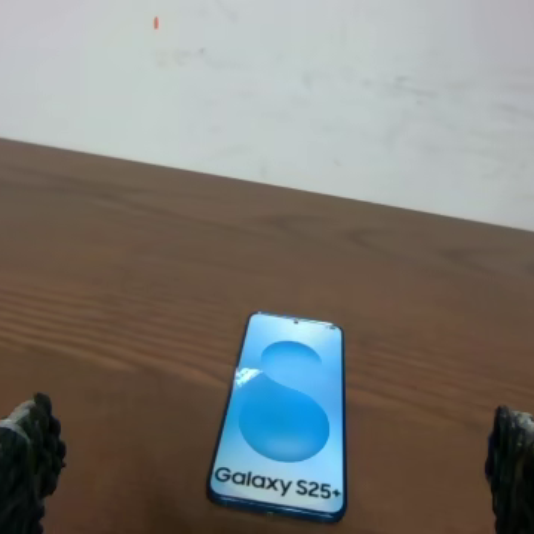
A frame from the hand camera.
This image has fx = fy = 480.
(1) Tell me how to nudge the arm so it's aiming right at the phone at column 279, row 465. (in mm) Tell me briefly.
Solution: I'd say 1 millimeter right and 144 millimeters down.
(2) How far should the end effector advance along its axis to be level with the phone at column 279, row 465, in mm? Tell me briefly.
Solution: Still 121 millimeters.
